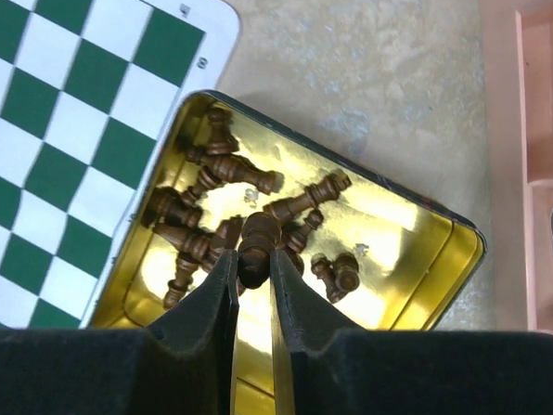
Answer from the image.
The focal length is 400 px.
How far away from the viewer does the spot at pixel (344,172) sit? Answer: roughly 9.7 in
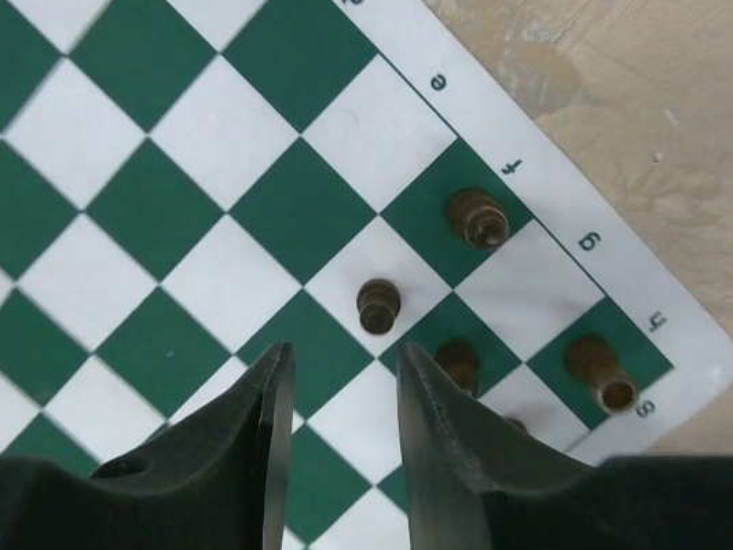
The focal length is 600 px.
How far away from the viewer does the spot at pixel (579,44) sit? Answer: roughly 7.5 in
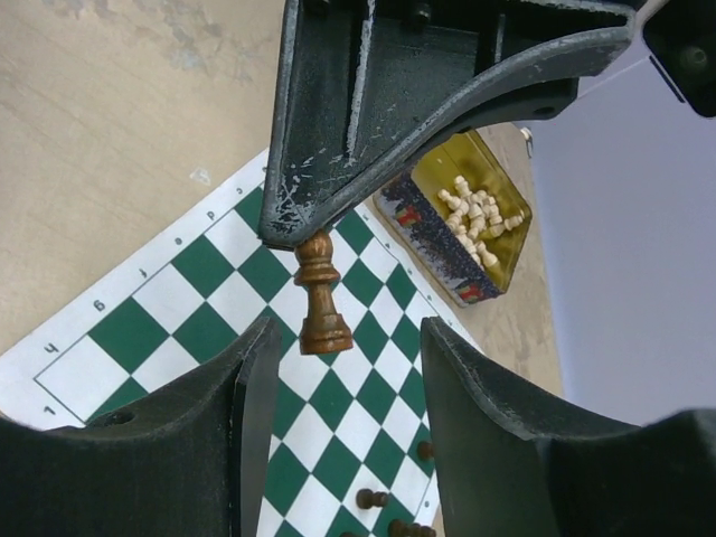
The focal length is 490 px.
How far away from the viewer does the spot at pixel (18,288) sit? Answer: roughly 11.0 in
